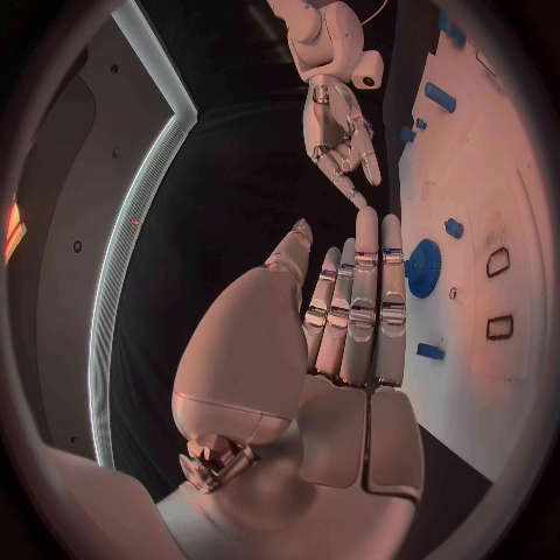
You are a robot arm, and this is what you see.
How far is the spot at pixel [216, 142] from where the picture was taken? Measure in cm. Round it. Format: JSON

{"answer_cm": 89}

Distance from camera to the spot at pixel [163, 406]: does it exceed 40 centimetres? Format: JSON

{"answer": true}

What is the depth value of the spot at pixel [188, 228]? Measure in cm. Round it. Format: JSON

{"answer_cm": 77}

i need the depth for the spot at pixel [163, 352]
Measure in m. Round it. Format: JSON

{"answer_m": 0.65}

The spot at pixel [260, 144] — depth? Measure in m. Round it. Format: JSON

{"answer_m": 0.79}

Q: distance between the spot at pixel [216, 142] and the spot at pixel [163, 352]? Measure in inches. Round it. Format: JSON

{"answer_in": 43}

